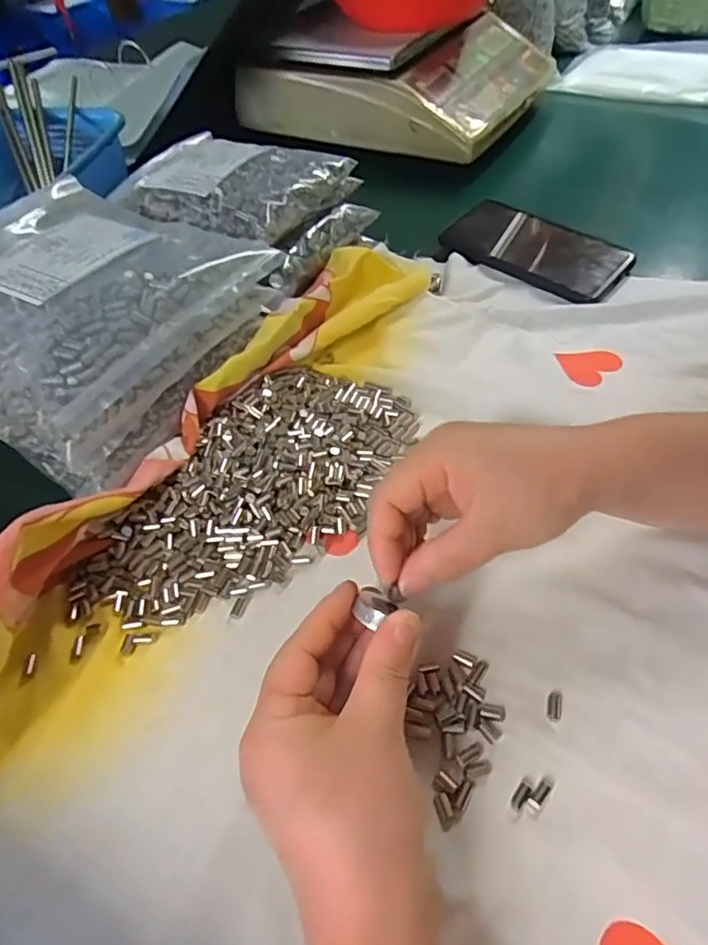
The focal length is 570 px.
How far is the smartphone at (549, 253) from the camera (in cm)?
51.4
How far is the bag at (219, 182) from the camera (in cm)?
47.4
